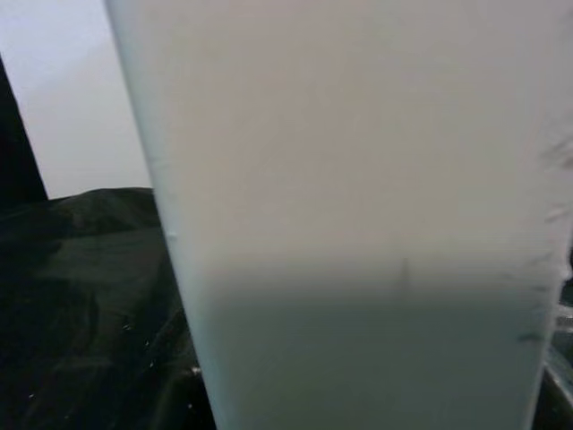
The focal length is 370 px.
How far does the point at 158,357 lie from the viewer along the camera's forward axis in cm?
6.2

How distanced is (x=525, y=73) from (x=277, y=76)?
34 millimetres

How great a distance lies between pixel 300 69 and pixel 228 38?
11 mm

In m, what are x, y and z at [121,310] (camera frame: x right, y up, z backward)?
(-0.120, -0.069, -0.260)

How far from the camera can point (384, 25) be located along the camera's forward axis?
0.159 feet

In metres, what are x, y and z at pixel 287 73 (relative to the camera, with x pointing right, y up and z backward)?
(0.000, 0.020, -0.051)

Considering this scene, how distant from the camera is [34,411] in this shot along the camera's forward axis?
19.2 centimetres

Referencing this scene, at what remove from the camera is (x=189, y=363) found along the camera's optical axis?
0.06 m

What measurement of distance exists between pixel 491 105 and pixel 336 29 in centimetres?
2.4

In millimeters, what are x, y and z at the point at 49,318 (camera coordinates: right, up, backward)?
(-168, -73, -253)

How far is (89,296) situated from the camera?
0.897 ft

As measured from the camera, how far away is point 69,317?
25.4 cm

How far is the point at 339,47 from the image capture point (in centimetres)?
5.0

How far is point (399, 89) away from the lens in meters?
0.05

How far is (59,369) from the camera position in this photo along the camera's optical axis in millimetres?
215
